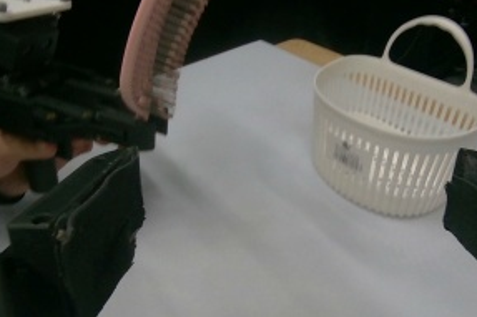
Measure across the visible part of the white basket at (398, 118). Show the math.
Real span ≈ 16.0 cm
Edge pixels: (317, 170), (470, 89)
Apparent span = sqrt((470 - 317)^2 + (170 - 89)^2) = 173 px
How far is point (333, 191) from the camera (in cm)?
37.4
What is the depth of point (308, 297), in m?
0.283
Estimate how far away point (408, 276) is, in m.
0.295
